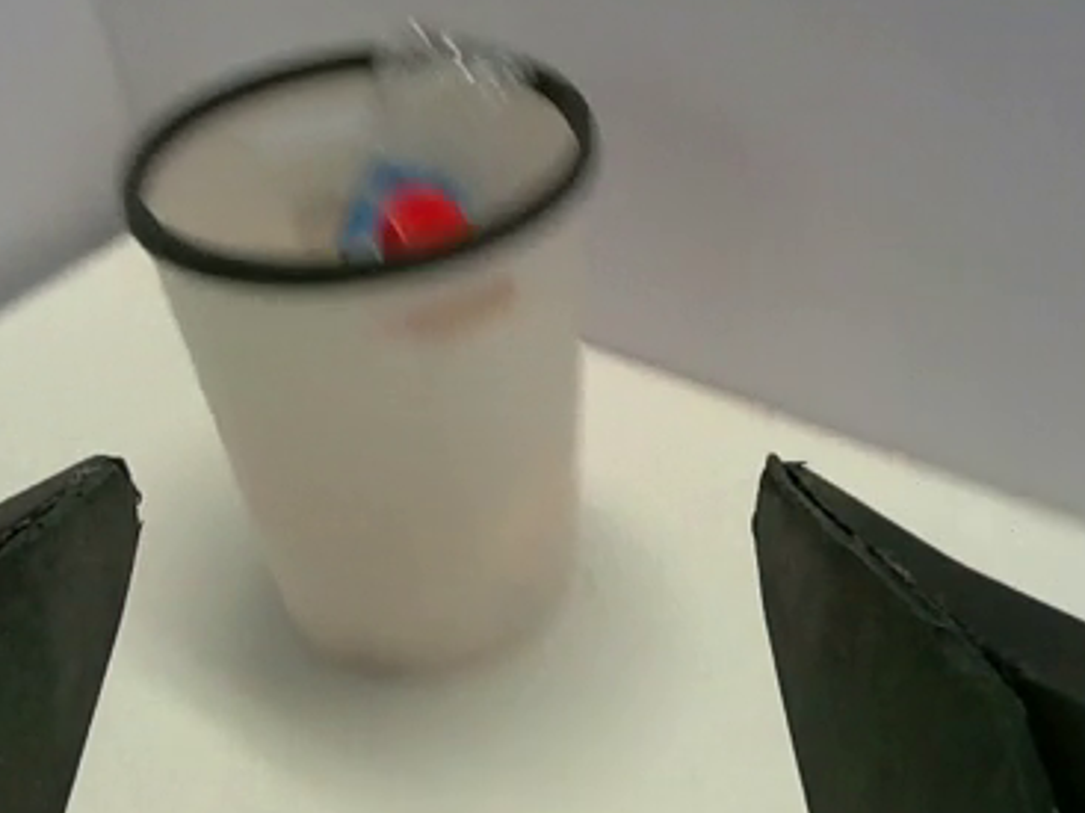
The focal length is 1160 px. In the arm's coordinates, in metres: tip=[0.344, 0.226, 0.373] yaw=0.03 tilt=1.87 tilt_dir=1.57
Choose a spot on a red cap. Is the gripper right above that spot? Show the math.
Red cap: pixel (418, 229)
Where the gripper would land: below the image
Gap right in the image ≈ -0.029 m
Gap up in the image ≈ 0.264 m
Image right, in the arm's axes = (cos(yaw), sin(yaw)) = (cos(0.03), sin(0.03)) = (1.000, 0.030)
Image up, in the arm's axes = (-sin(yaw), cos(yaw)) = (-0.030, 1.000)
Move = gap right · image right + gap up · image up = -0.029 · (1.000, 0.030) + 0.264 · (-0.030, 1.000) = (-0.037, 0.263) m
New position = tip + move = (0.344, 0.226) + (-0.037, 0.263) = (0.307, 0.489) m
Distance to move = √((-0.037)² + 0.263²) = 0.266 m
Lined up (within 0.02 m)? 0.266 ≥ 0.02, so no
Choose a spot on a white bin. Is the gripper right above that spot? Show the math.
White bin: pixel (388, 403)
Where the gripper would land: below the image
Gap right in the image ≈ -0.048 m
Gap up in the image ≈ 0.251 m
Image right, in the arm's axes = (cos(yaw), sin(yaw)) = (cos(0.03), sin(0.03)) = (1.000, 0.030)
Image up, in the arm's axes = (-sin(yaw), cos(yaw)) = (-0.030, 1.000)
Move = gap right · image right + gap up · image up = -0.048 · (1.000, 0.030) + 0.251 · (-0.030, 1.000) = (-0.056, 0.250) m
New position = tip + move = (0.344, 0.226) + (-0.056, 0.250) = (0.288, 0.476) m
Distance to move = √((-0.056)² + 0.250²) = 0.256 m
Lined up (within 0.02 m)? 0.256 ≥ 0.02, so no
